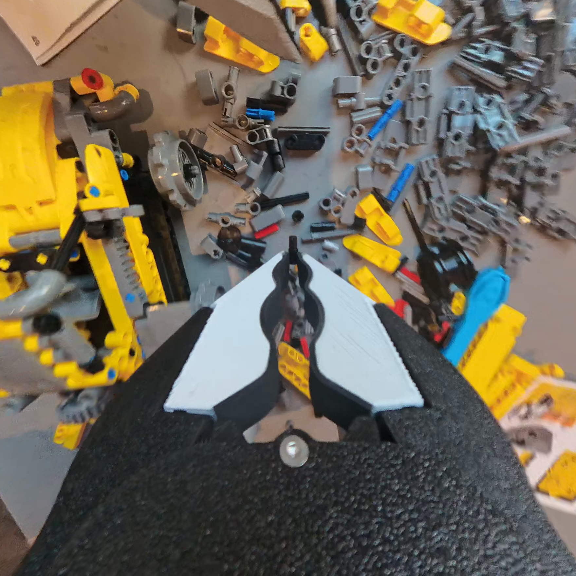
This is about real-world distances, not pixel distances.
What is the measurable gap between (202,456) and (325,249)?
0.469 feet

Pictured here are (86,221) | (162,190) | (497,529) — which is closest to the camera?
(497,529)

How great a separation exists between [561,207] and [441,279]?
0.103 metres

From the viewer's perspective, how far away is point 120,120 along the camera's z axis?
0.152 metres

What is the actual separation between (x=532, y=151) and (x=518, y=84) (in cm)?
3.7

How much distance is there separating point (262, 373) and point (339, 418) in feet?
0.080

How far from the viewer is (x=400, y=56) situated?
13.8cm

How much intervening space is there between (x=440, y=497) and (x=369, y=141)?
161mm

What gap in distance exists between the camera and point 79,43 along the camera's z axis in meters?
0.142

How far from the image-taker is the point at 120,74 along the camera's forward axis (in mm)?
145

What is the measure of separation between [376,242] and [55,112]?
0.180m

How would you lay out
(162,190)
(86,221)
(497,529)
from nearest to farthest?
(497,529)
(86,221)
(162,190)

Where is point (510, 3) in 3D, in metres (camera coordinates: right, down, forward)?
(0.112, -0.143, 0.125)

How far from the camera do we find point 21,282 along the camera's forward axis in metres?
0.131

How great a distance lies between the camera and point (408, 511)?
1.74 inches

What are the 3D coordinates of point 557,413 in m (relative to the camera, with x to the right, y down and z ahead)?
(0.225, 0.104, 0.214)

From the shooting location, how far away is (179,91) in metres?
0.148

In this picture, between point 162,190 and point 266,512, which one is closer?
point 266,512

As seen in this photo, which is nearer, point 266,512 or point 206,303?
point 266,512

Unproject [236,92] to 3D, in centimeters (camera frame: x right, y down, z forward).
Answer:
(-2.8, -10.8, 14.3)

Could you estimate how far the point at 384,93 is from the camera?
5.56 inches

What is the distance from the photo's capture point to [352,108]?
14.5cm

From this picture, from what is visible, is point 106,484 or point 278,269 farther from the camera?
point 278,269
